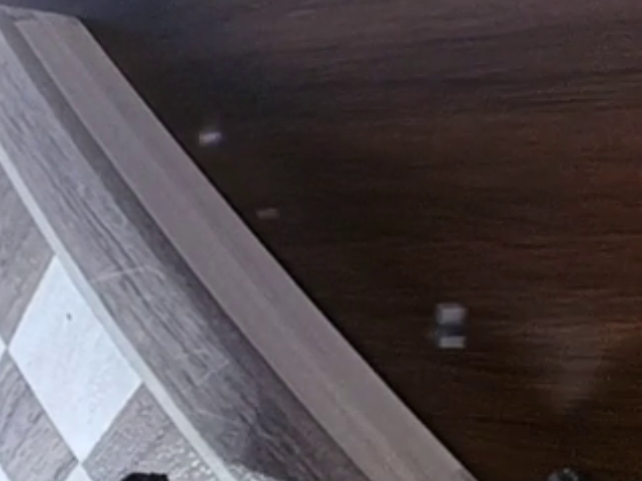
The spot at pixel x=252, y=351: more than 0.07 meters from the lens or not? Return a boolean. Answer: true
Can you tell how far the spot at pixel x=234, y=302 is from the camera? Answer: 11.6 centimeters
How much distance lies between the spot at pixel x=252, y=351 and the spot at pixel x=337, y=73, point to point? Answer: 5.0 centimeters
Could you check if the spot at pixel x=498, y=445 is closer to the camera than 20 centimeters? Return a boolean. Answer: true
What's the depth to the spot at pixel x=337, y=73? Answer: 11.9 centimeters
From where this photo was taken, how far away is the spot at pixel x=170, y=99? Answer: 13.9 centimeters
